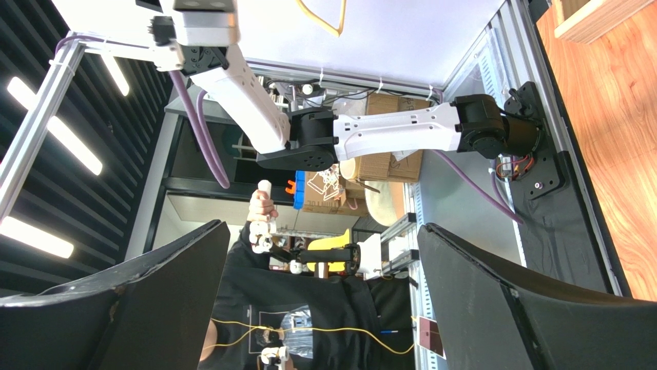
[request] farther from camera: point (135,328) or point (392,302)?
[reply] Point (392,302).
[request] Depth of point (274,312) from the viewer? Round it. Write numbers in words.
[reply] One hundred seven centimetres.
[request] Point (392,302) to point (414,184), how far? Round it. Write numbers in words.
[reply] Thirty-nine centimetres.
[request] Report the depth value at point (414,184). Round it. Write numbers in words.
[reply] One hundred one centimetres.
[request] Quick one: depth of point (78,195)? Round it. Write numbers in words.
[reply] Three hundred fourteen centimetres.
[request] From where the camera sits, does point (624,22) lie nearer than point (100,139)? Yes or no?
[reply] Yes.
